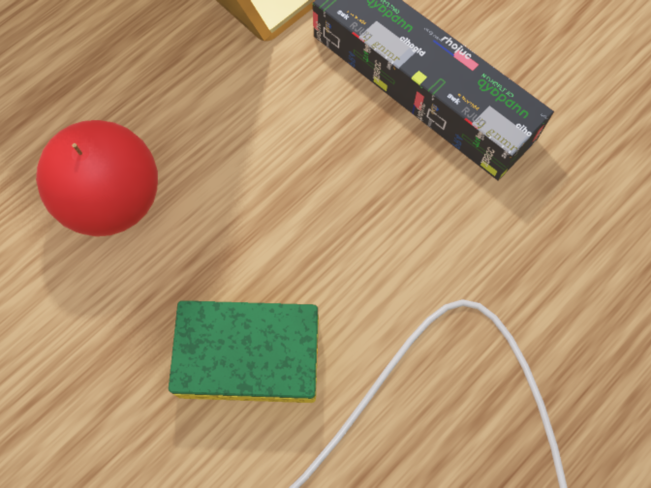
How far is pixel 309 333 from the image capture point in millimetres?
405

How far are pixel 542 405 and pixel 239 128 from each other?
0.907ft

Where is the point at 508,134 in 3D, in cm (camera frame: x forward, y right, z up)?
(43.9, 11.8, 7.1)

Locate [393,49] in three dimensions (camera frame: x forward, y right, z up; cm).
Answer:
(46.2, 4.7, 13.3)

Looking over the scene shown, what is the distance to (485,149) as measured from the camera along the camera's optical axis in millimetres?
452

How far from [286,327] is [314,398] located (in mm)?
45

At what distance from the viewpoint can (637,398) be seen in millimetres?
419

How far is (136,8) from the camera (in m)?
0.523

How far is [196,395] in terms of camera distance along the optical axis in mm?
401

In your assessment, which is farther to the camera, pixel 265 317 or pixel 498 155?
pixel 498 155

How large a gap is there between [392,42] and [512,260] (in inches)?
6.69

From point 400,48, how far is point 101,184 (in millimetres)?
219

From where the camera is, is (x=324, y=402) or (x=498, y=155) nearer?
(x=324, y=402)

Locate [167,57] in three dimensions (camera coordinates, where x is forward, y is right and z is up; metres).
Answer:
(0.507, -0.120, 0.141)

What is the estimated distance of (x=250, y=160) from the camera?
0.477 metres

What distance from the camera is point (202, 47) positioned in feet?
1.673

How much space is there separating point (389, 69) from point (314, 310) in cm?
17.8

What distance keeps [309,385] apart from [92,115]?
0.258 metres

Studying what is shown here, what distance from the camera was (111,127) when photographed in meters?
0.418

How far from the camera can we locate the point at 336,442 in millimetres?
406
